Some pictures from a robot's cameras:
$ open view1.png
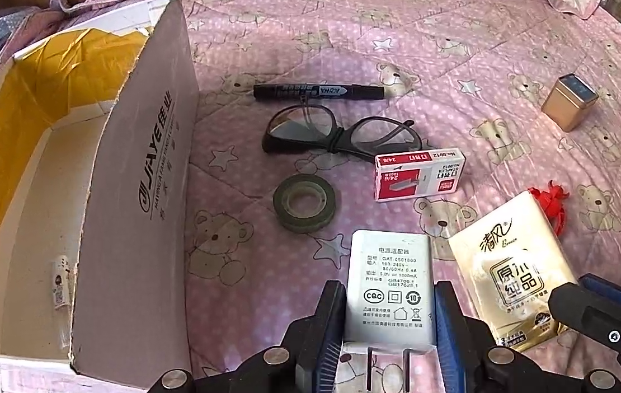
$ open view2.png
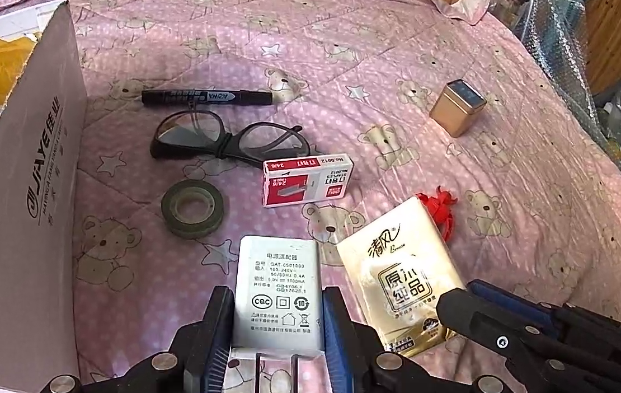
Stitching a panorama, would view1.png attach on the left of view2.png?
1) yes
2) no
1
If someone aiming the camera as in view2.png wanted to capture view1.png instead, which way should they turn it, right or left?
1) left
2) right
1
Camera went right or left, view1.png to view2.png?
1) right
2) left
1
